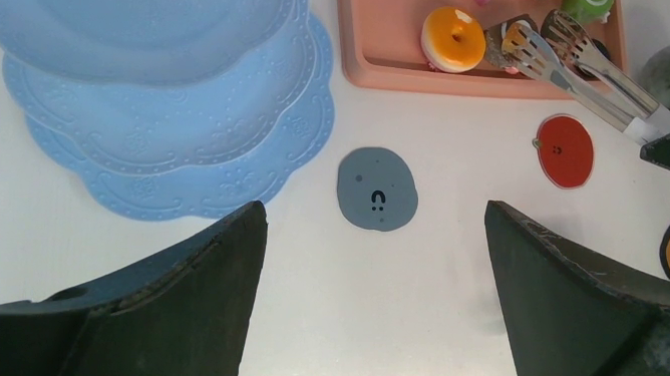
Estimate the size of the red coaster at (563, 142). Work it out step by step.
True size ≈ 8.8 cm
Edge pixels: (554, 116), (577, 186)
Size in the image = sqrt((577 - 554)^2 + (186 - 116)^2) = 74 px
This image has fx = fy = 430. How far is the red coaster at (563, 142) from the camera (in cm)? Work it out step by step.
Depth = focal length * true size / size in the image = 430 * 8.8 / 74 = 51.1 cm
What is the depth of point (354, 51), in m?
0.420
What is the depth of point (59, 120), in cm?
27.7
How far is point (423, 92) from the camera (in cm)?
47.4
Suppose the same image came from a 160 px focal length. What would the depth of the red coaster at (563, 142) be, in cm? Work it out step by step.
Depth = focal length * true size / size in the image = 160 * 8.8 / 74 = 19.0 cm
